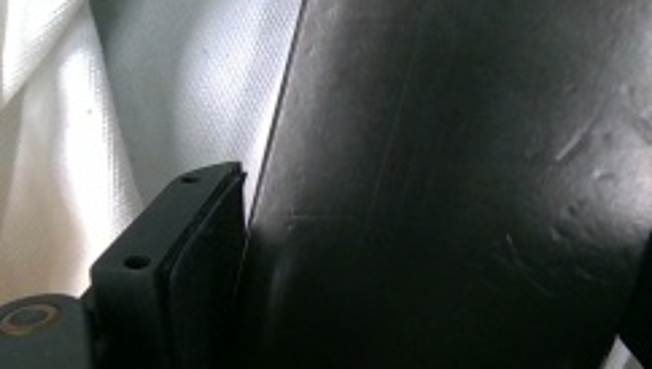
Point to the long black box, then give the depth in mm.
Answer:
(486, 152), 62 mm

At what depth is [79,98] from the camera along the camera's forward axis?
0.380 feet

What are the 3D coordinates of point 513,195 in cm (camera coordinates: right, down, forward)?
(2.0, 0.1, 6.2)

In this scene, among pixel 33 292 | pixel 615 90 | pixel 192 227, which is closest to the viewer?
pixel 615 90

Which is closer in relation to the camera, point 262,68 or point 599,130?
point 599,130

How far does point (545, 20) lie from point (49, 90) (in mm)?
96

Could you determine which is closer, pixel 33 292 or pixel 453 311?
pixel 453 311

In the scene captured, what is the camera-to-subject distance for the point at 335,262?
67 mm

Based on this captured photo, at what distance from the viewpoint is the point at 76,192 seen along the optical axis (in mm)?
119

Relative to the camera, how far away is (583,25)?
0.058m

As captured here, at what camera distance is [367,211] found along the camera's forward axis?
66mm

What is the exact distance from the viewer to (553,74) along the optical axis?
0.195 feet

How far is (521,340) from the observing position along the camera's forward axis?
0.064 metres

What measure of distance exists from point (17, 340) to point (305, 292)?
32mm

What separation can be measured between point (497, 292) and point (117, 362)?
0.047 metres

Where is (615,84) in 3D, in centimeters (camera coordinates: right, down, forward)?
(3.0, -1.0, 5.9)

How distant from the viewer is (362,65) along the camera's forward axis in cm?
6.3
